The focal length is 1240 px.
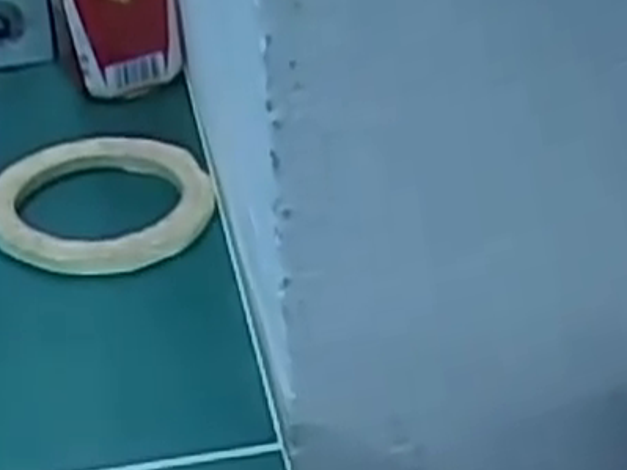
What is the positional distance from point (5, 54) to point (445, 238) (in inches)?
15.37

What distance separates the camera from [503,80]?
1.453 ft

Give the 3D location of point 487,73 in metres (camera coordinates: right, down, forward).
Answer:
(0.060, -0.056, 0.440)

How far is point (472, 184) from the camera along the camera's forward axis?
46.4 cm

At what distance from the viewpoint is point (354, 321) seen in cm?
48.6

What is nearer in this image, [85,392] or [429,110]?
[429,110]

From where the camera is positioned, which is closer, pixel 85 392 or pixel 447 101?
pixel 447 101

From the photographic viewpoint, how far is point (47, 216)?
0.605 meters

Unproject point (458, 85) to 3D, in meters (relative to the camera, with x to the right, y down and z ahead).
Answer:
(0.050, -0.052, 0.439)

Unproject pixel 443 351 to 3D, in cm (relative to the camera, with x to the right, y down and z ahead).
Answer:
(5.2, 4.7, 50.7)

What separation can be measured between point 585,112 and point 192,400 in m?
0.221

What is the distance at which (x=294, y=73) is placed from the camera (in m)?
0.418

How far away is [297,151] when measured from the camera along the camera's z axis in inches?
17.23

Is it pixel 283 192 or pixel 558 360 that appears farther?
pixel 558 360

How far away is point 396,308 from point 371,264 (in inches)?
1.03

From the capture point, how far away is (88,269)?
22.71 inches

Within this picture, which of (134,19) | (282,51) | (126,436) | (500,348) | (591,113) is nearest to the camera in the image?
(282,51)

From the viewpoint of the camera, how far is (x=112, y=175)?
64.7 cm

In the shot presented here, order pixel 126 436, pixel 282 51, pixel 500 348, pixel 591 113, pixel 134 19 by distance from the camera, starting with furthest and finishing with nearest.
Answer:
pixel 134 19, pixel 126 436, pixel 500 348, pixel 591 113, pixel 282 51

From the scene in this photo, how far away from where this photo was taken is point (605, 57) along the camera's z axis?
0.449 meters

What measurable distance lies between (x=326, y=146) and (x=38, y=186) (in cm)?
24.4

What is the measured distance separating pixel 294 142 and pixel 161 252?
0.561ft

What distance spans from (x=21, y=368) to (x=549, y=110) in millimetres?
281
